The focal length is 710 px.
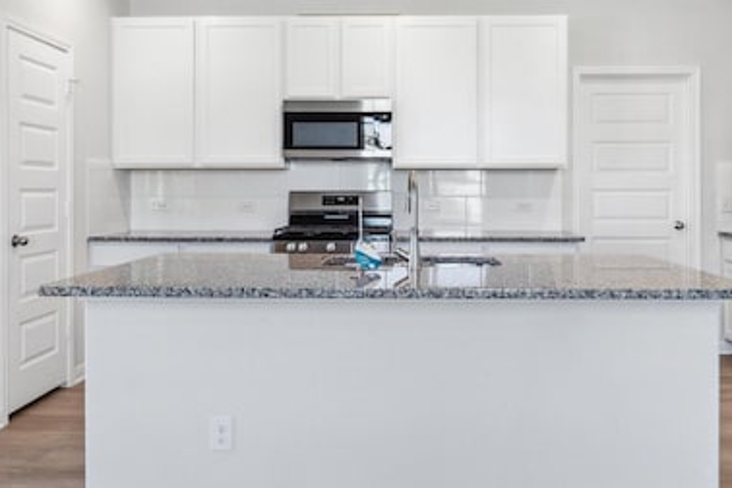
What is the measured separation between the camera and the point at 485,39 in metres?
4.37

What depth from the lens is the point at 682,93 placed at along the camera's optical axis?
4.76 m

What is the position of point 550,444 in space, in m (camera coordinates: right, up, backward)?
(0.59, -0.64, -2.28)

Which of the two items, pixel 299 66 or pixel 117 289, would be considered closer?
pixel 117 289

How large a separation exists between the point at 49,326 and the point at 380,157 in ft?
7.06

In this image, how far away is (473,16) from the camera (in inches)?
174

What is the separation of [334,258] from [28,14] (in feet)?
6.97

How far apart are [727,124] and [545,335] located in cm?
327

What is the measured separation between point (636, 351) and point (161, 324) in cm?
153

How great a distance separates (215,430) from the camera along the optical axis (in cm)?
232

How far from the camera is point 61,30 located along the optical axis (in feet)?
13.0

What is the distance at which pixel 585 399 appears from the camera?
7.44ft

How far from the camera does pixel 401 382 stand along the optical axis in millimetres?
2292

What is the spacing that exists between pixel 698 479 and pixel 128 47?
13.1 ft

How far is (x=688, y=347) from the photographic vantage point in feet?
7.34

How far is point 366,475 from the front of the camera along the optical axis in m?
2.32

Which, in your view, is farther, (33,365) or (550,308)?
(33,365)

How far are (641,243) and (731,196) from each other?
2.18 feet

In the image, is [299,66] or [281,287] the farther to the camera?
[299,66]

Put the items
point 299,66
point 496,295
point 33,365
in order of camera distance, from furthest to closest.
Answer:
point 299,66 → point 33,365 → point 496,295

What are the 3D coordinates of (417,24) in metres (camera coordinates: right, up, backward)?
(0.33, 1.39, -4.40)

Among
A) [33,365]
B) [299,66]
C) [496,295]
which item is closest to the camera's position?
[496,295]

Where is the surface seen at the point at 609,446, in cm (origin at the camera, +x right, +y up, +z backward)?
(78, -64, -227)
